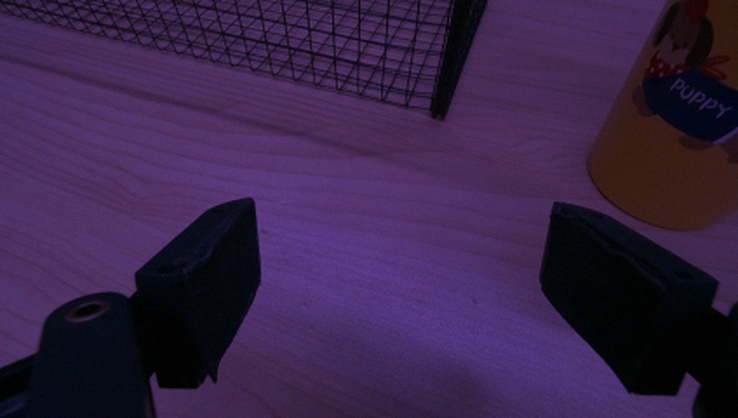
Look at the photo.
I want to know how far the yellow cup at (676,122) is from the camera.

12.8 cm

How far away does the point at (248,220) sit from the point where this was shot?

9.1 cm

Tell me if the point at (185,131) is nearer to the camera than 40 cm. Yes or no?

Yes

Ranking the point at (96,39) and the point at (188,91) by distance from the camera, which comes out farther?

The point at (96,39)

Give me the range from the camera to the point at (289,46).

22.6 cm

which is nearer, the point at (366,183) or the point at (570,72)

The point at (366,183)

